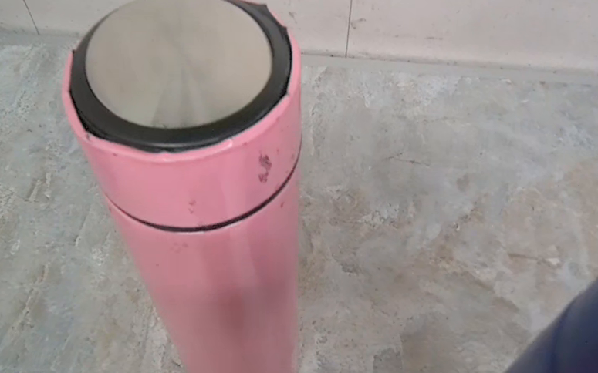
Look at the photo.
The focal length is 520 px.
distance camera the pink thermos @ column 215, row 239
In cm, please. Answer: 14.6 centimeters
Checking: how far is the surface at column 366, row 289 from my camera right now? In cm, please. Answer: 33.7 centimeters
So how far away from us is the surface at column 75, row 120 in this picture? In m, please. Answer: 0.126 meters
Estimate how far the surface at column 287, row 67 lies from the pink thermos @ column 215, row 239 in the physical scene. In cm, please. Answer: 4.9 centimeters
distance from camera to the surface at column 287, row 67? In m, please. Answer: 0.134 meters
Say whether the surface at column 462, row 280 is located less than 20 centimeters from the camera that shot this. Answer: no
